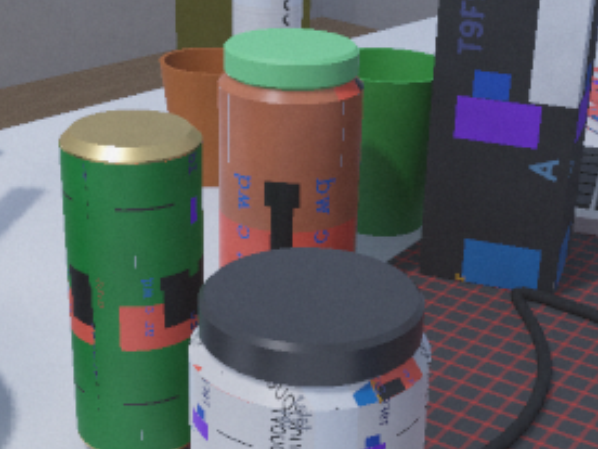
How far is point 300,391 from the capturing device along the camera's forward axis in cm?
34.5

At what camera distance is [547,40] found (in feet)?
1.83

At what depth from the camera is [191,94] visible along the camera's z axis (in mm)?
717

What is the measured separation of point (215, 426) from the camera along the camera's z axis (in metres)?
0.36

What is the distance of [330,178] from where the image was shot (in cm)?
56.1
